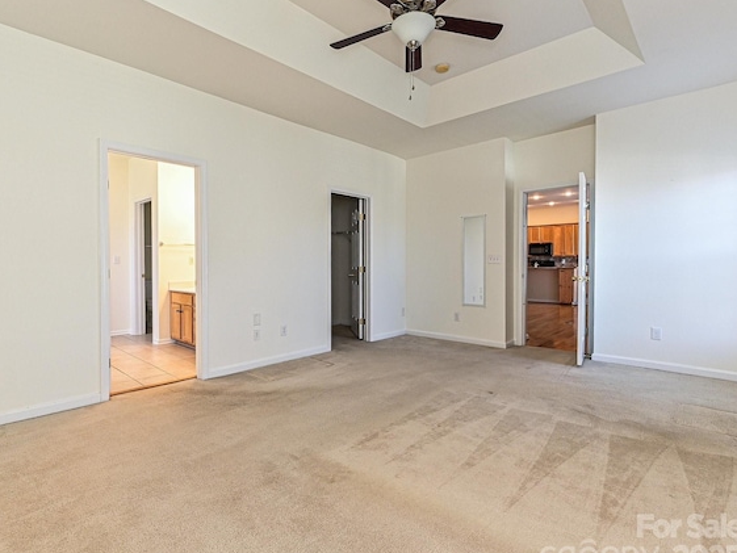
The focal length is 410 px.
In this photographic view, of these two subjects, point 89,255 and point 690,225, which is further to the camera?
point 690,225

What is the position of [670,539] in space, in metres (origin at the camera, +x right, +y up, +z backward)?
(1.23, -1.08, -1.72)

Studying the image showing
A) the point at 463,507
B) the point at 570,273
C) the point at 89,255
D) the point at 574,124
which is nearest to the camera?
the point at 463,507

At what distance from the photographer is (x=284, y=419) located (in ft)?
9.58

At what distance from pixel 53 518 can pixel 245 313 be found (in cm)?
263

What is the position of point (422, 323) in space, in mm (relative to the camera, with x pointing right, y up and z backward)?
(834, -741, -6401)

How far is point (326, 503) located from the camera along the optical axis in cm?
190

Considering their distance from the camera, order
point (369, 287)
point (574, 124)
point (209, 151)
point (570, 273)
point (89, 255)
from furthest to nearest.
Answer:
point (570, 273) → point (369, 287) → point (574, 124) → point (209, 151) → point (89, 255)

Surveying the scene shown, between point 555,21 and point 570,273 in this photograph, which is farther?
point 570,273

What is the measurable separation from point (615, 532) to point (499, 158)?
468 centimetres

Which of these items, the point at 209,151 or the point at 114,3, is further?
the point at 209,151

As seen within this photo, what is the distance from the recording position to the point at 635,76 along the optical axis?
12.3 feet

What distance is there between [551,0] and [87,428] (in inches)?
185

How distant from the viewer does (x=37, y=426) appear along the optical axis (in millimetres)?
2719

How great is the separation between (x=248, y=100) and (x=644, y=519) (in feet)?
14.3

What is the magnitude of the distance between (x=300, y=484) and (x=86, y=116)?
3.18m

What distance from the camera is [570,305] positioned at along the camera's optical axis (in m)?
10.8

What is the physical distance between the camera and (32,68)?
9.38ft

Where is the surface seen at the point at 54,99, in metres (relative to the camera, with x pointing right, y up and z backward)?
(-2.37, 1.34, -2.97)

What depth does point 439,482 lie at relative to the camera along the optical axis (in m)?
2.11

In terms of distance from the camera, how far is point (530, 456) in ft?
7.91

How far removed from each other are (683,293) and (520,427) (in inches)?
107

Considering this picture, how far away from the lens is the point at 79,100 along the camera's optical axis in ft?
10.1
